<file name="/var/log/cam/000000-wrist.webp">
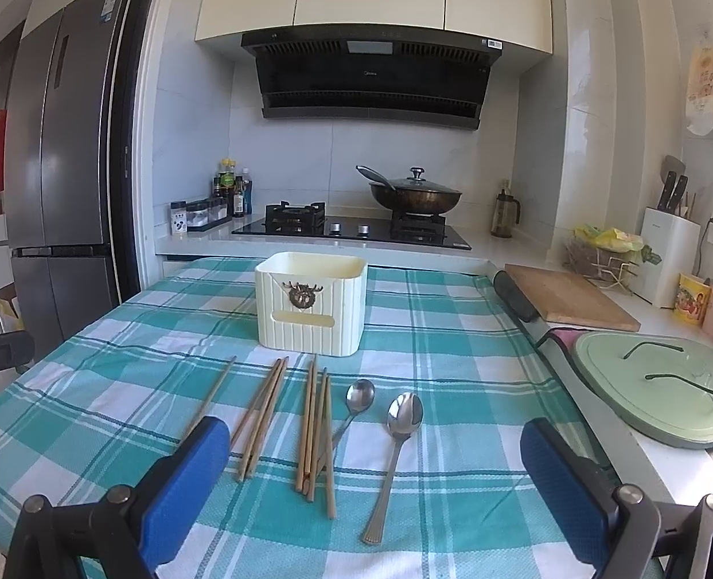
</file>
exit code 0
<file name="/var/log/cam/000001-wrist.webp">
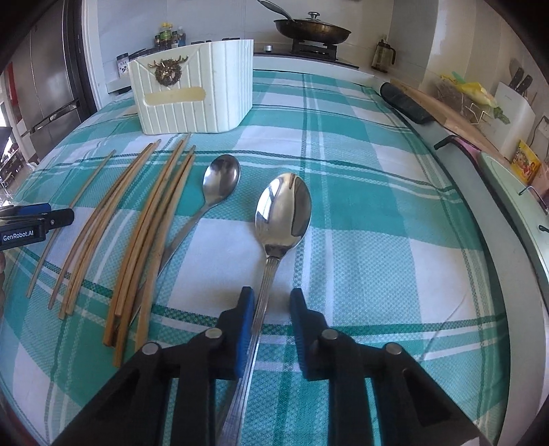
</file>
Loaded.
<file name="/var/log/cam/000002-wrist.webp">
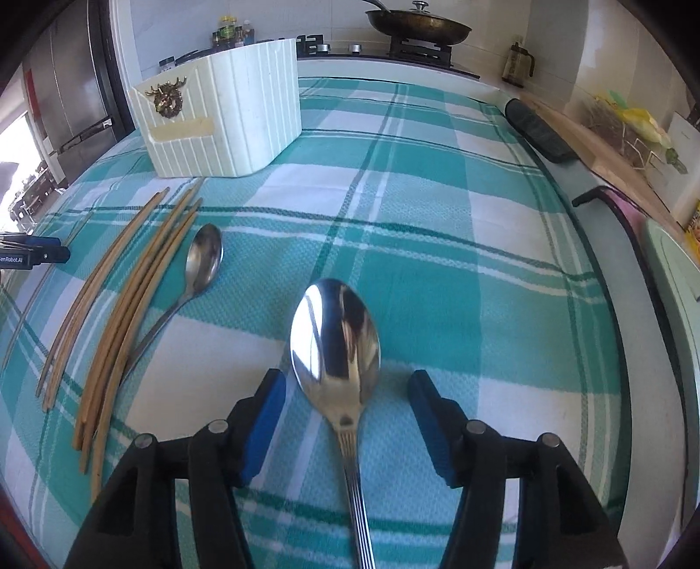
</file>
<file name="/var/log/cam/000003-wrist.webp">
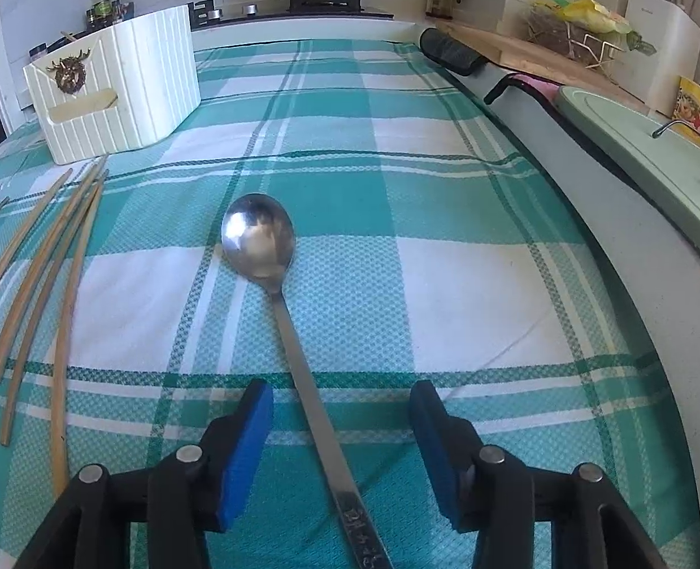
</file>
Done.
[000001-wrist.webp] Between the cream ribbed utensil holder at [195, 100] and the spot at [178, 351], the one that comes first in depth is the spot at [178, 351].
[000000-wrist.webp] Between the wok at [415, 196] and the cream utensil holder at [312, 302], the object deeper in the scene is the wok.
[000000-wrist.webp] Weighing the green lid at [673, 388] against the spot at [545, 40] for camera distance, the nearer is the green lid at [673, 388].
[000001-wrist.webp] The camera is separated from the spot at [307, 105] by 12.6in.
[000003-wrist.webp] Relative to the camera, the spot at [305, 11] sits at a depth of 25.8in.
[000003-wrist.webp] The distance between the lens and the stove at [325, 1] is 25.8in.
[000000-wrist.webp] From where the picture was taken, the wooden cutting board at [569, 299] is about 22.8in away.
